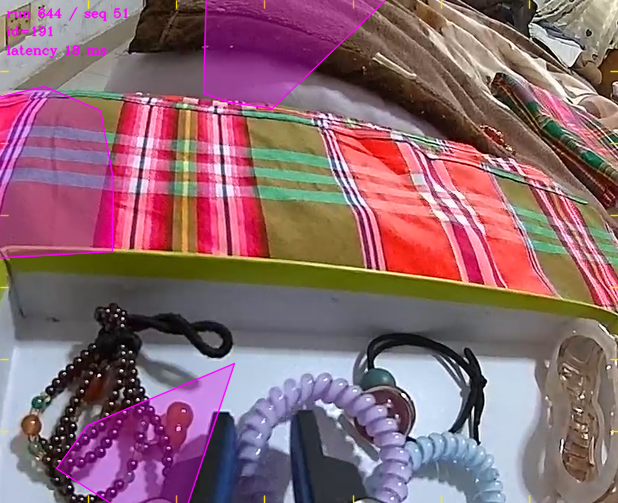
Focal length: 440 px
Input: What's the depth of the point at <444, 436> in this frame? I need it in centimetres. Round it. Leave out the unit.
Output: 14
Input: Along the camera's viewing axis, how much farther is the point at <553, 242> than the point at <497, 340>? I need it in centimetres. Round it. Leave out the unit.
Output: 10
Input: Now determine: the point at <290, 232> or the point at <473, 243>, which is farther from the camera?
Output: point at <473, 243>
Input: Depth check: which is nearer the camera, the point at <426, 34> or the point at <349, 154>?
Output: point at <349, 154>
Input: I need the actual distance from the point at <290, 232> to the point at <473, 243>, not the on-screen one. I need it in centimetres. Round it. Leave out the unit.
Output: 10
